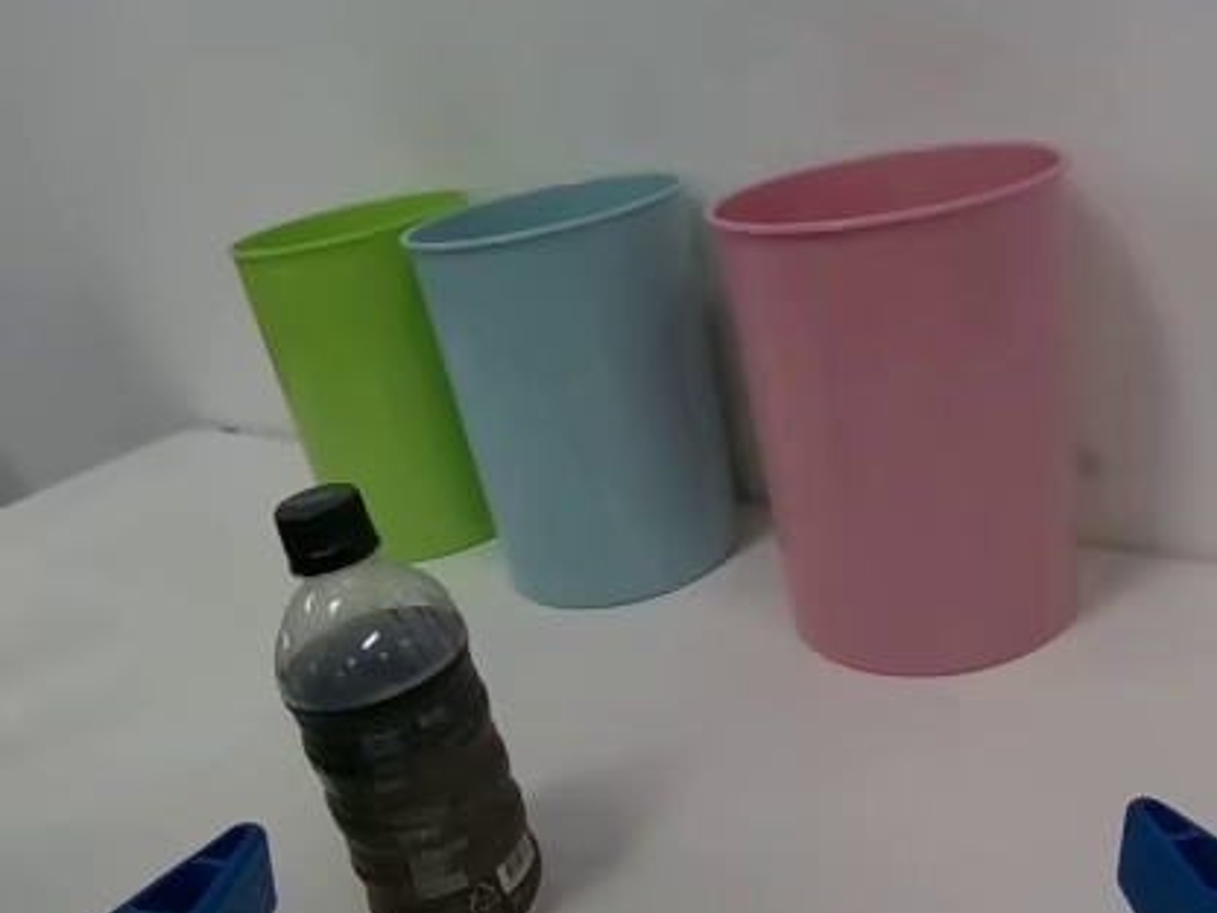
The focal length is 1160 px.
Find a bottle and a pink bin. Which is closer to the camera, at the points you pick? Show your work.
Bottle: at (408, 750), depth ≈ 40.0 cm
Pink bin: at (899, 414), depth ≈ 50.0 cm
Depths: 40.0 < 50.0
Answer: bottle
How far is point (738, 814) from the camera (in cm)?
48.9
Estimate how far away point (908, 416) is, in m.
0.500
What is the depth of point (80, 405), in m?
1.354
